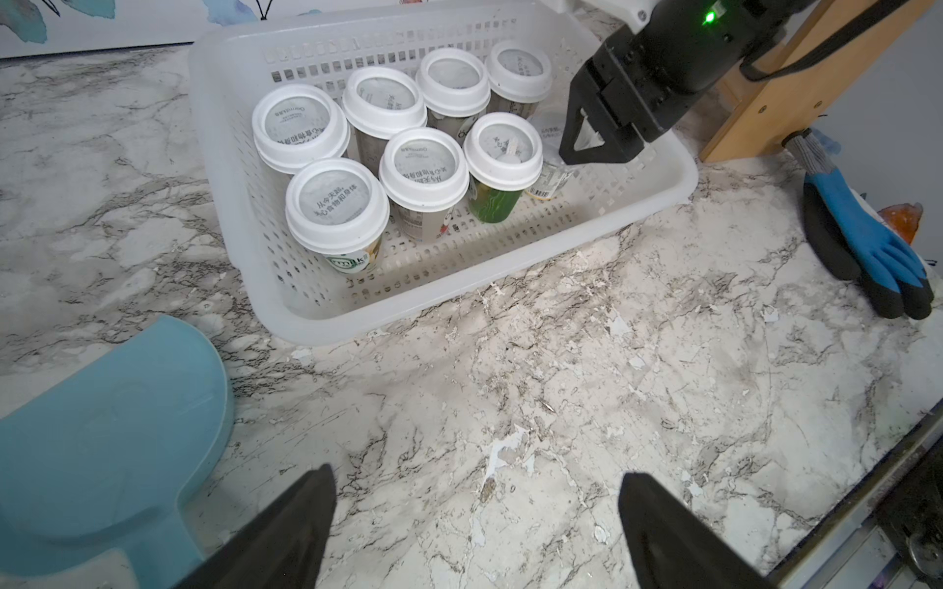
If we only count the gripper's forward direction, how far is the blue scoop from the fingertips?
99 millimetres in the pointing direction.

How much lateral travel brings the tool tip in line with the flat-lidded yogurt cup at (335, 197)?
99 millimetres left, roughly.

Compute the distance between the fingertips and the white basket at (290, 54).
roughly 347 millimetres

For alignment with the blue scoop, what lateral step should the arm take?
Estimate: 252 millimetres left.

